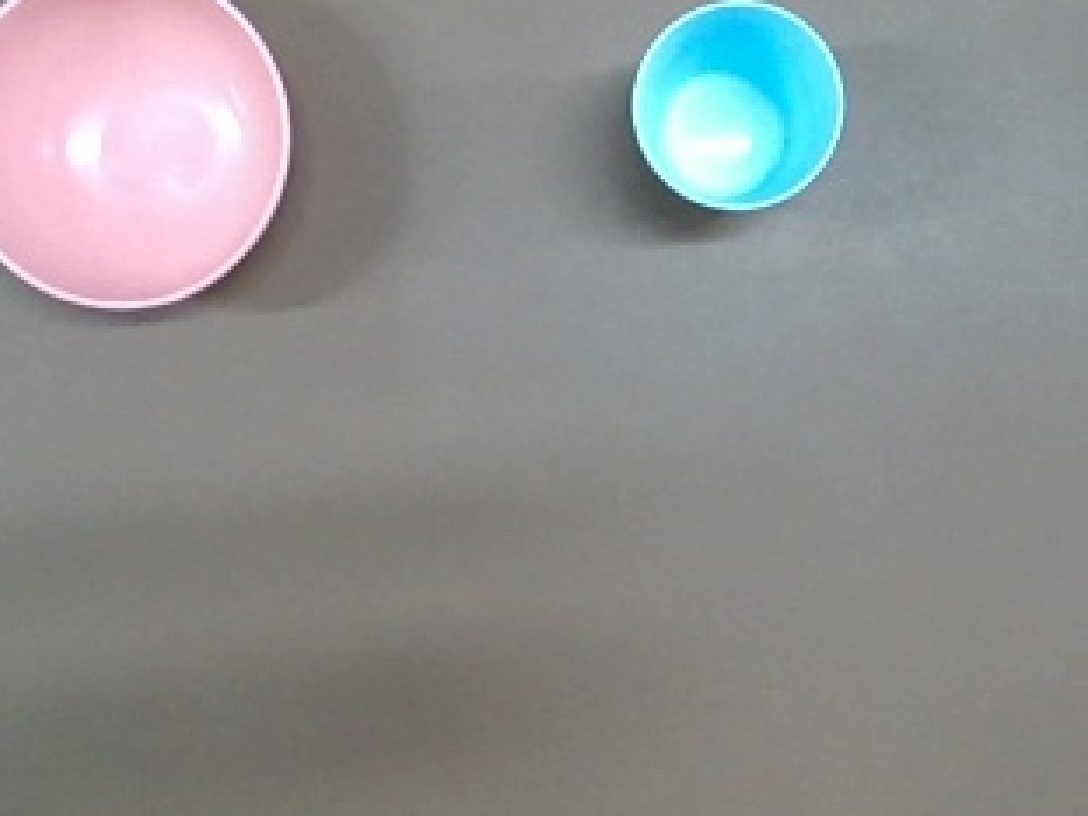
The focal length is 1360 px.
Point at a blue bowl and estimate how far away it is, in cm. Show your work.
Position in the image: (739, 92)
Edge pixels: (634, 106), (844, 106)
Size in pixels = 844 − 634 = 210 px
Real size ≈ 8.3 cm
Distance = focal length × real size / size in pixels = 1360 × 8.3 / 210 = 53.8 cm
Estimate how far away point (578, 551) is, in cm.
57.9
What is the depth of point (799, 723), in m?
0.581
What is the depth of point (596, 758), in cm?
58.2
